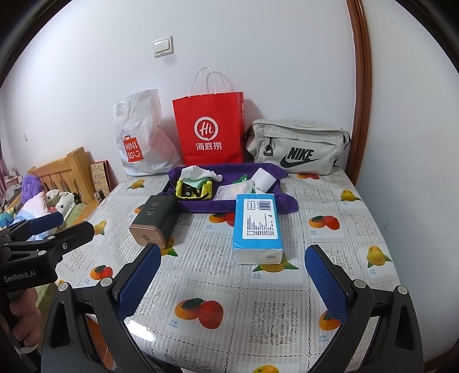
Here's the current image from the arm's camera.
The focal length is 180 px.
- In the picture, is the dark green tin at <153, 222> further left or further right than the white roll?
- Left
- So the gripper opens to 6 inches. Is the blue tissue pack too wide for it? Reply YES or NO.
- NO
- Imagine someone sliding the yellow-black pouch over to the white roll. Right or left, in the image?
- Right
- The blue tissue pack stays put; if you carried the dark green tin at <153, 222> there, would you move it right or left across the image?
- Right
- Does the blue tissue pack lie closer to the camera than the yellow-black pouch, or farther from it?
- Closer
